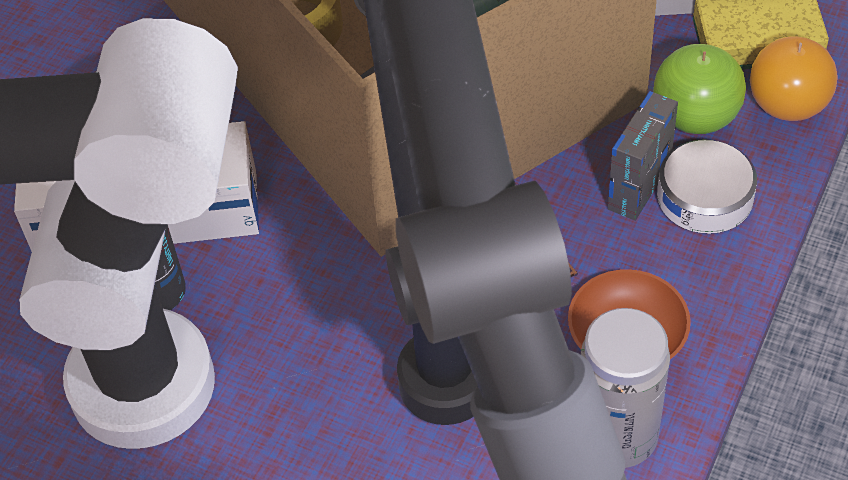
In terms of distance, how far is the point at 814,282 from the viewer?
7.667 feet

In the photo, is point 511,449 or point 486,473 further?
point 486,473

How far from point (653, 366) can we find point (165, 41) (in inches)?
16.37

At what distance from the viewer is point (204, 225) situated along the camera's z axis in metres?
1.358

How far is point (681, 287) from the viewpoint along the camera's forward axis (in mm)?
1320

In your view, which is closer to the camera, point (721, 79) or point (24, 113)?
point (24, 113)

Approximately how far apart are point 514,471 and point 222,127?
371mm

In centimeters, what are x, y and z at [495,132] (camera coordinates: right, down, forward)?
(3.3, -4.9, 70.5)

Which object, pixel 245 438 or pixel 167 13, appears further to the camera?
pixel 167 13

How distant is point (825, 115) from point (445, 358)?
18.53 inches

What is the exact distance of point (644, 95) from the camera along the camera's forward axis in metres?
1.436

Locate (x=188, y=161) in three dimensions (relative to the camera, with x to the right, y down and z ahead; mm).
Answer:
(-147, -49, 960)

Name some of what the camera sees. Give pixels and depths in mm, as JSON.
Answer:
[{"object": "jar", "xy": [630, 376], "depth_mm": 1109}, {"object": "sponge", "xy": [756, 25], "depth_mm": 1454}]

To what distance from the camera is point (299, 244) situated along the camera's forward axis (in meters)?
1.368

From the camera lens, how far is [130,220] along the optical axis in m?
1.040

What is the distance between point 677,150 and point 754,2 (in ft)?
0.669

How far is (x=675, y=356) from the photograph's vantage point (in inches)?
50.36

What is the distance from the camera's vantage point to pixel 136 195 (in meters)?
0.992
